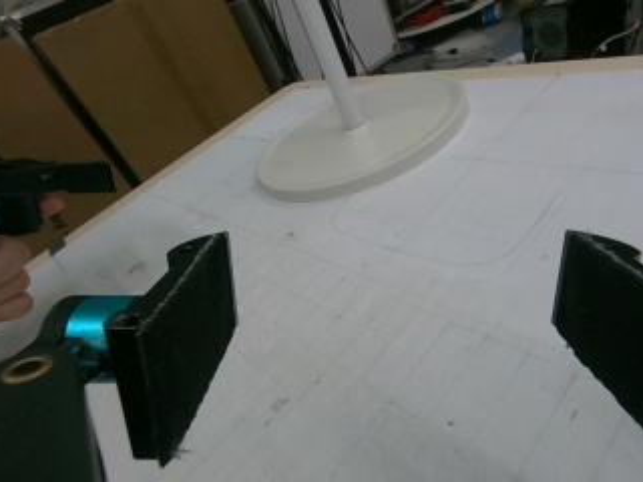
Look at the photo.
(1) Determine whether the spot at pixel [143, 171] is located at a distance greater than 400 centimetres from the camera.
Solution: no
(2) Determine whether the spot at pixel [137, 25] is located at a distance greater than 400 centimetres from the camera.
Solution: no
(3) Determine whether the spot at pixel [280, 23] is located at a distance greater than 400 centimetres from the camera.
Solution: no
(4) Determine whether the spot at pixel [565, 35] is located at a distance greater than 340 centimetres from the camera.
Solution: no
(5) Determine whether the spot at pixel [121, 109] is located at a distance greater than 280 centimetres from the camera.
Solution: no
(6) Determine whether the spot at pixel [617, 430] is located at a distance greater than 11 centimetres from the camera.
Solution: yes
